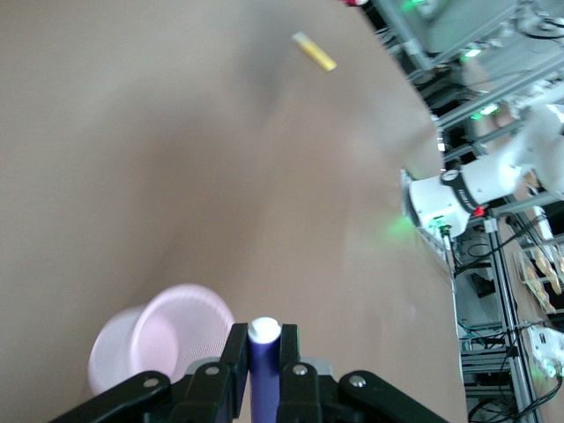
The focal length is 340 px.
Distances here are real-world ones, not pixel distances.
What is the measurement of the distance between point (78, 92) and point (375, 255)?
1.946 ft

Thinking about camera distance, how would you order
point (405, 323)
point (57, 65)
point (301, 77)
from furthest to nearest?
point (301, 77) → point (405, 323) → point (57, 65)

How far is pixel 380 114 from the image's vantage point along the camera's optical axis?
3.503 ft

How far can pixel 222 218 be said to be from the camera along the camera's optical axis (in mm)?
467

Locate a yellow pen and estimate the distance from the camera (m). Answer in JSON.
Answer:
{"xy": [313, 50], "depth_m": 0.860}

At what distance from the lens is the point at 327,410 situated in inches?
4.18

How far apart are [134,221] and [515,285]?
1797 mm

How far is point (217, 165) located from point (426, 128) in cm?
116.2

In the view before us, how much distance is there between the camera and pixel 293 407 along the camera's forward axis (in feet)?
0.30

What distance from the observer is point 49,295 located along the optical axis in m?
0.30

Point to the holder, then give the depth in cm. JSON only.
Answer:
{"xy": [163, 348], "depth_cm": 33.3}

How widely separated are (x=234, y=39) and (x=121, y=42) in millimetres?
255

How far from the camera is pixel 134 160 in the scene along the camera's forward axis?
0.40m

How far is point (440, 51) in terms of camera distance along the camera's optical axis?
1.90 m

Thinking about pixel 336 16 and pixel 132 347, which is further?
pixel 336 16

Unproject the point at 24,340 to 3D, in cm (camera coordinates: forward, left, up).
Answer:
(27.6, 21.2, -10.2)

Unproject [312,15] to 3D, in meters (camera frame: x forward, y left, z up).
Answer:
(0.972, -0.079, 0.573)

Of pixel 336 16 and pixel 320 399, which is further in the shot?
pixel 336 16

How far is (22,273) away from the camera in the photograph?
0.954 feet
